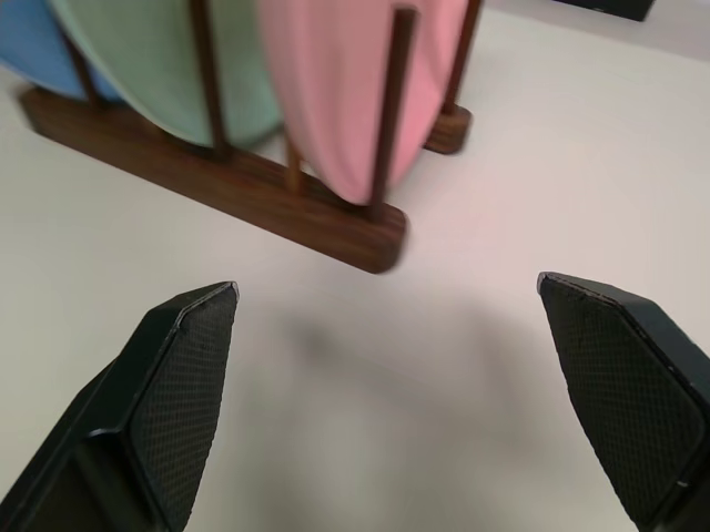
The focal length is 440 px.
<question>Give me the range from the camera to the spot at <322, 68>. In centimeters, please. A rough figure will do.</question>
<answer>11 centimeters</answer>
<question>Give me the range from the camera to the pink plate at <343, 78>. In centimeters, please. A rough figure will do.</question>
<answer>13 centimeters</answer>
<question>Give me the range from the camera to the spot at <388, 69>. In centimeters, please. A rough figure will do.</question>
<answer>13 centimeters</answer>
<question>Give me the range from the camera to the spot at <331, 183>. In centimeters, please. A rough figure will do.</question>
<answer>14 centimeters</answer>
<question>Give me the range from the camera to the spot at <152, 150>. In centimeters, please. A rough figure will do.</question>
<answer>20 centimeters</answer>
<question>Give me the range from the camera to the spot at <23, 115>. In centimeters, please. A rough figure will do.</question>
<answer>25 centimeters</answer>
